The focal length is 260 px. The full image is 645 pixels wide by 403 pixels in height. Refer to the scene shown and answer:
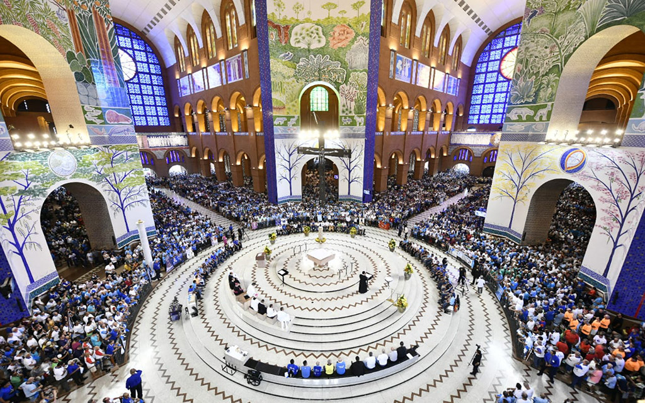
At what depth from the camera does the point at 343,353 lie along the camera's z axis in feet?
29.1

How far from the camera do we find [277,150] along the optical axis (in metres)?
22.9

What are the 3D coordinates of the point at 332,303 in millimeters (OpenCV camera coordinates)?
(438, 4289, 10930)

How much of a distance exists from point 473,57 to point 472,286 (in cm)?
3361

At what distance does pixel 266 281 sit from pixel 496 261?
11.8 m

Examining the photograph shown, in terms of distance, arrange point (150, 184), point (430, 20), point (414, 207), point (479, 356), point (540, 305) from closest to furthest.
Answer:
point (479, 356) → point (540, 305) → point (414, 207) → point (430, 20) → point (150, 184)

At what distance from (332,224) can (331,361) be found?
11.5 meters

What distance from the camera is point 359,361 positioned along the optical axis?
316 inches

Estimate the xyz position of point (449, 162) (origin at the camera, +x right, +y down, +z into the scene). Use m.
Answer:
(18.02, -5.50, 36.81)

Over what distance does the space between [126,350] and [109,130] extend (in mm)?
11750

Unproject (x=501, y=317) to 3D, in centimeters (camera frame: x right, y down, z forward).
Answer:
(731, 473, 1061)

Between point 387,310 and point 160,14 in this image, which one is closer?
point 387,310

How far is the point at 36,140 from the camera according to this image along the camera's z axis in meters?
11.6

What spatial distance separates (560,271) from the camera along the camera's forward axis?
470 inches

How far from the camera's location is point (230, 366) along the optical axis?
835cm

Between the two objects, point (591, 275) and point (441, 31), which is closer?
point (591, 275)

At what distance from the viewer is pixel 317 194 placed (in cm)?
2558

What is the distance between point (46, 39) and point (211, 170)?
24436 mm

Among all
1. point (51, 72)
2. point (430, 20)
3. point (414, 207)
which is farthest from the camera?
point (430, 20)

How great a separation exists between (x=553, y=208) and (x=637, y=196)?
4951mm

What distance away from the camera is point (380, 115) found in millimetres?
25141

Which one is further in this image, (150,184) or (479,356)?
(150,184)

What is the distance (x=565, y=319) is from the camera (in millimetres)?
9492
